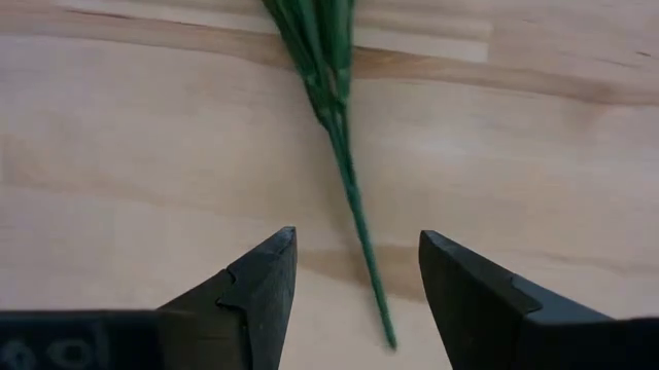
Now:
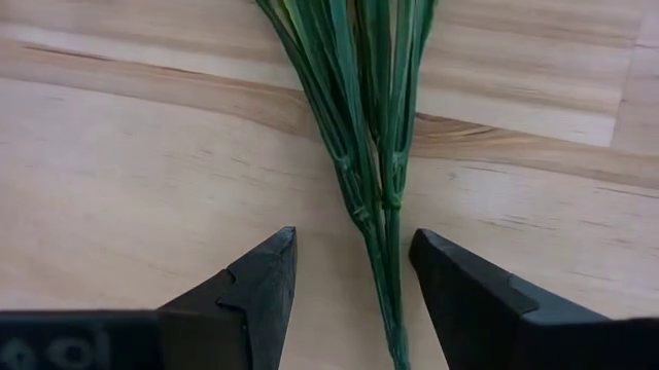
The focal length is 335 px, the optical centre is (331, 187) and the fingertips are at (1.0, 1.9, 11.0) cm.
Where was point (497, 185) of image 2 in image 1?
[413, 91]
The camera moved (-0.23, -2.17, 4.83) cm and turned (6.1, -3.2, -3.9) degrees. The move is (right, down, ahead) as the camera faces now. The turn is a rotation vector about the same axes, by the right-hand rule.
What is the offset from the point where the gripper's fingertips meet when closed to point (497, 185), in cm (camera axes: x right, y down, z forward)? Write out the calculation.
Match in image 1: (413, 91)
Lens distortion: small
Corrected for the turn = (413, 91) rotated by (-6.1, 3.2, 3.9) degrees = (436, 134)
Shift in x = 436 - 497 = -61 px
Pixels from centre = 436 - 331 = 105 px
Depth = (focal length * move right - pixels from centre * move ahead) / shift = (335 * (-0.23) - 105 * 4.83) / (-61) = (-77.05 - 507.15) / (-61) = -584.2 / (-61) = 9.6 cm
Right of the camera = (x - centre x) * depth / focal length = (497 - 331) * 9.6 / 335 = 4.8 cm
Down from the camera = (y - centre y) * depth / focal length = (185 - 187) * 9.6 / 335 = -0.1 cm
From the fingertips = (right, down, depth) - fingertips = (4.8, -0.1, 9.6) - (1.0, 1.9, 11.0) = (3.8, -2.0, -1.4) cm
Between the fingers? no
